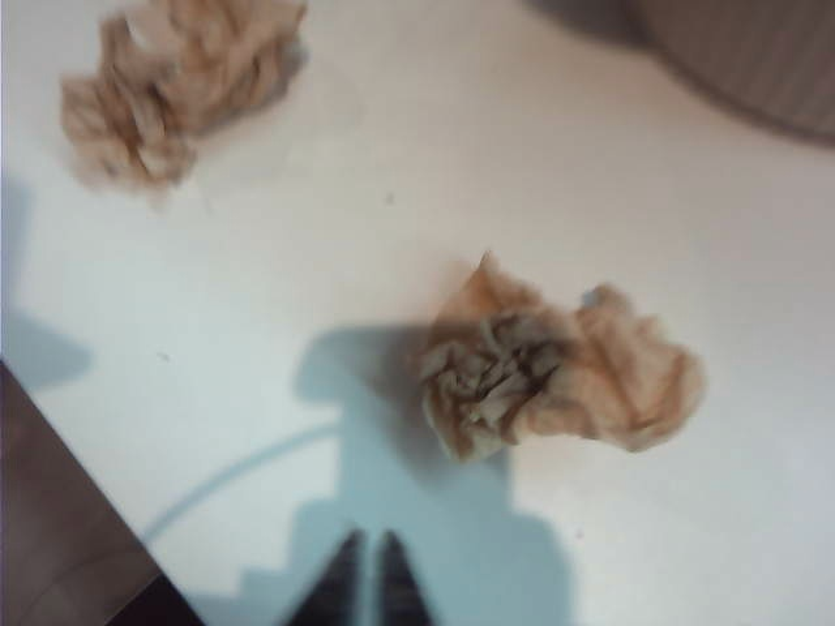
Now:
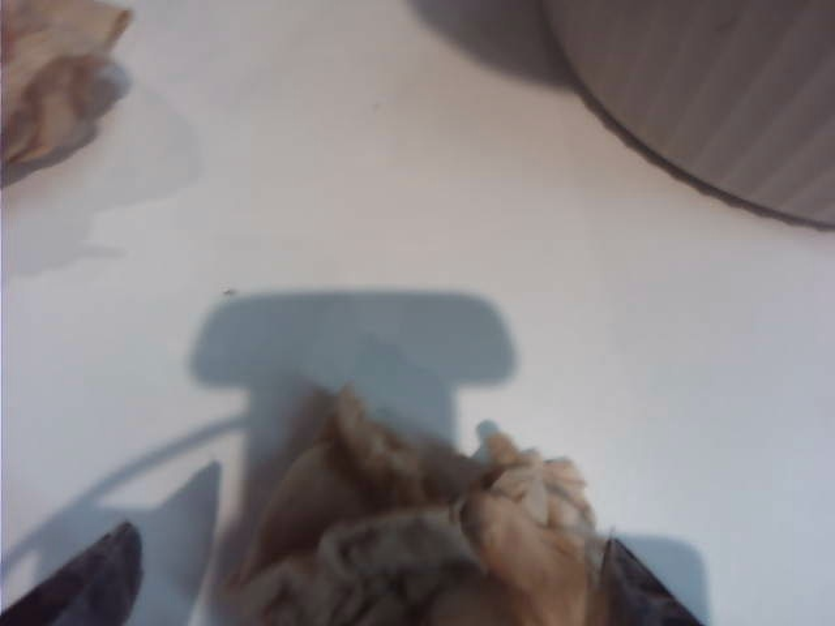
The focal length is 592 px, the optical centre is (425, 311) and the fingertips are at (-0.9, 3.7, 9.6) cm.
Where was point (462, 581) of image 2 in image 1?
[573, 361]
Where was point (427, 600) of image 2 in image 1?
[548, 371]
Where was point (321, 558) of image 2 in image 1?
[479, 334]
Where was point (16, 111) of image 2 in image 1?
[244, 72]
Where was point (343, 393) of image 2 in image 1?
[485, 255]
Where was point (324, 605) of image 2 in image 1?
[476, 371]
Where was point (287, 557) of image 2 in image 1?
[452, 339]
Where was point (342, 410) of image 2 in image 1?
[486, 264]
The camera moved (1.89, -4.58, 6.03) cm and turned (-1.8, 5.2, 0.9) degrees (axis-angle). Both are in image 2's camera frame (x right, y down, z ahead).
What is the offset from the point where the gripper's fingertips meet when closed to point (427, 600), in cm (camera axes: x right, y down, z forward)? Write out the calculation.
Match in image 1: (548, 371)
Lens distortion: small
With the camera's turn undone = (548, 371) rotated by (1.8, -5.2, -0.9) degrees = (493, 350)
Parallax in y = 350 - 600 = -250 px
Pixels from centre = 350 - 311 = 39 px
Depth = (focal length * move down - pixels from centre * move ahead) / parallax = (592 * (-4.58) - 39 * 6.03) / (-250) = (-2711.36 - 235.17) / (-250) = -2946.53 / (-250) = 11.8 cm
Right of the camera = (x - centre x) * depth / focal length = (427 - 425) * 11.8 / 592 = 0.0 cm
Down from the camera = (y - centre y) * depth / focal length = (600 - 311) * 11.8 / 592 = 5.8 cm
From the fingertips = (right, down, depth) - fingertips = (0.0, 5.8, 11.8) - (-0.9, 3.7, 9.6) = (0.9, 2.1, 2.2) cm
Would the fingertips close on that exact spot? no
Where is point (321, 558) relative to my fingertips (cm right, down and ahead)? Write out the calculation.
Match in image 1: (479, 334)
Lens distortion: small
With the camera's turn undone = (479, 334) rotated by (1.8, -5.2, -0.9) degrees = (425, 315)
Parallax in y = 315 - 558 = -243 px
Pixels from centre = 315 - 311 = 4 px
Depth = (focal length * move down - pixels from centre * move ahead) / parallax = (592 * (-4.58) - 4 * 6.03) / (-243) = (-2711.36 - 24.12) / (-243) = -2735.48 / (-243) = 11.3 cm
Right of the camera = (x - centre x) * depth / focal length = (321 - 425) * 11.3 / 592 = -2.0 cm
Down from the camera = (y - centre y) * depth / focal length = (558 - 311) * 11.3 / 592 = 4.7 cm
From the fingertips = (right, down, depth) - fingertips = (-2.0, 4.7, 11.3) - (-0.9, 3.7, 9.6) = (-1.1, 1.0, 1.7) cm
Would the fingertips close on that exact spot? maybe
